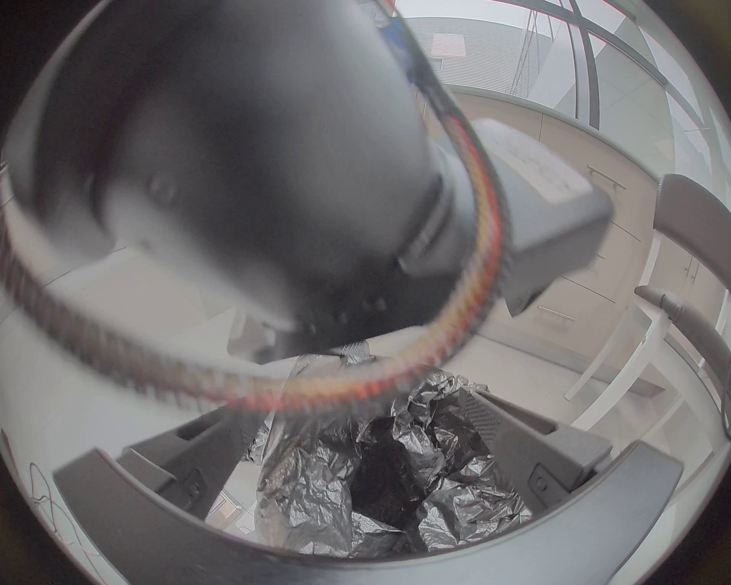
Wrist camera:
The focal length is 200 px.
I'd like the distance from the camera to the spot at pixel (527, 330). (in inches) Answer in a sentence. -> The camera is 21.9 inches from the spot at pixel (527, 330).
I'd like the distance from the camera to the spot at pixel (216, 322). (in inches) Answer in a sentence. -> The camera is 22.0 inches from the spot at pixel (216, 322).
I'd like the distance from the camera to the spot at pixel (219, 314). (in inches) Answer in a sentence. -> The camera is 23.0 inches from the spot at pixel (219, 314).
